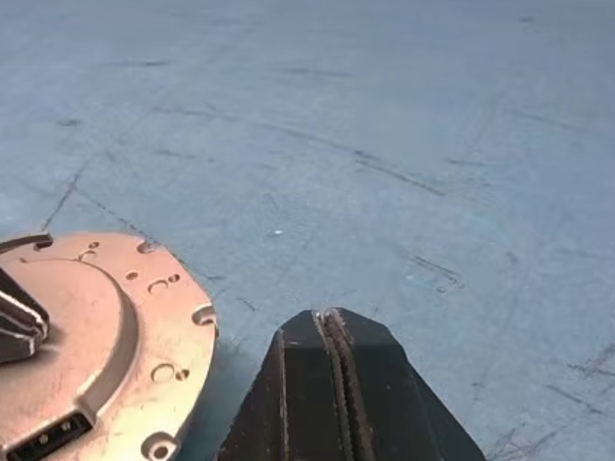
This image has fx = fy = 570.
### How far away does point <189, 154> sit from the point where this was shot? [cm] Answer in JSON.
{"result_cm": 27.5}

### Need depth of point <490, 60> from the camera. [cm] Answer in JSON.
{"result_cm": 32.0}

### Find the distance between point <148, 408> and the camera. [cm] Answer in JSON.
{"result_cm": 12.4}

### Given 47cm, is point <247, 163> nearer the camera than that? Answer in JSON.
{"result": true}

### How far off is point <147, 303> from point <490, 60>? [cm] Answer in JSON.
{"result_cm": 24.7}

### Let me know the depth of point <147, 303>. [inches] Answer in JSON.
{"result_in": 5.8}

